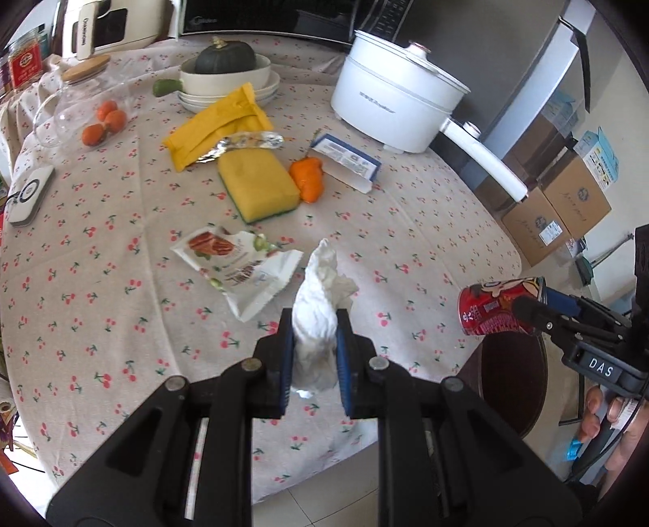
- I want to know how far the red cartoon can is from the camera. Give it in mm.
= 183
- Depth estimate for the squash at (224, 57), please. Give it in mm.
= 265
- Depth reading at the orange pepper in mm?
= 258
